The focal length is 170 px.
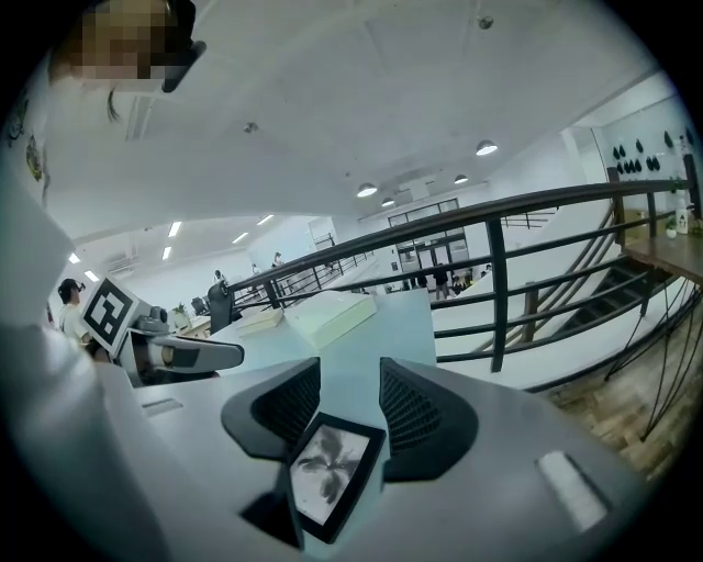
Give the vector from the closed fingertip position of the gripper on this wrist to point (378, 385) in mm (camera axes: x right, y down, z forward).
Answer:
(57, 138, 152)

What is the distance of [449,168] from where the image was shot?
432.8 cm

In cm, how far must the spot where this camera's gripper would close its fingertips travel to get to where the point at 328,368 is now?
28.5

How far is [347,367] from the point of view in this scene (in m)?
0.330

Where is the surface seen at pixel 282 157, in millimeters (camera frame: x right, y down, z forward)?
(-1229, -2203, 2516)

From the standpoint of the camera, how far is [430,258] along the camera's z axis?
21.771 feet

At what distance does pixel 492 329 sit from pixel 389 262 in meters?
6.476

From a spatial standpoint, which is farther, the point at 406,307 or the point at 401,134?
the point at 401,134

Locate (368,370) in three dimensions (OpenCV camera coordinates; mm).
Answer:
(37, 187, 304)

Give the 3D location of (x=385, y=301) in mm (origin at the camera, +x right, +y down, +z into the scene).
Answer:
(134, 92, 619)

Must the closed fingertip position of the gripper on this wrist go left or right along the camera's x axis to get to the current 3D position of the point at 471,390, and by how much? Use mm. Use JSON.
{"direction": "right", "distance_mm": 61}

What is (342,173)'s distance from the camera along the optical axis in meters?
4.021

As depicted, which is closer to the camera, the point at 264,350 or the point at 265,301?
the point at 264,350

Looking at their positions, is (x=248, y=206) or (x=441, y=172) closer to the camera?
(x=248, y=206)

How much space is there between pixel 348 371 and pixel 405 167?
19.004 ft

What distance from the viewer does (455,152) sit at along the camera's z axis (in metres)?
3.764

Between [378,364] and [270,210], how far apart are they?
11.623 ft

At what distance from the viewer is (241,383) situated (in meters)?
0.062

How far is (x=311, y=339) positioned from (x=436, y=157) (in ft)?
19.466

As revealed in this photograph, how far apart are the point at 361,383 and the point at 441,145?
561.8 centimetres

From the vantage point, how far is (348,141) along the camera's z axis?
2.881 metres

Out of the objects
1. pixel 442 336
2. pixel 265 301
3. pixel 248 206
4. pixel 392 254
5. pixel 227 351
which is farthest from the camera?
pixel 392 254

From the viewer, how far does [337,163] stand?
3496 mm

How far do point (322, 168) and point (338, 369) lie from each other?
14.051 feet

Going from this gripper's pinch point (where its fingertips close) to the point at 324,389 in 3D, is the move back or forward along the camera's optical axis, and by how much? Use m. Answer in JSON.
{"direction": "forward", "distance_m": 0.177}

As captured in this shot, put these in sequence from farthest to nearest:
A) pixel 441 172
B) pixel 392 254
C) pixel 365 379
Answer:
pixel 392 254
pixel 441 172
pixel 365 379

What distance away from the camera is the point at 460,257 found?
601.3 centimetres
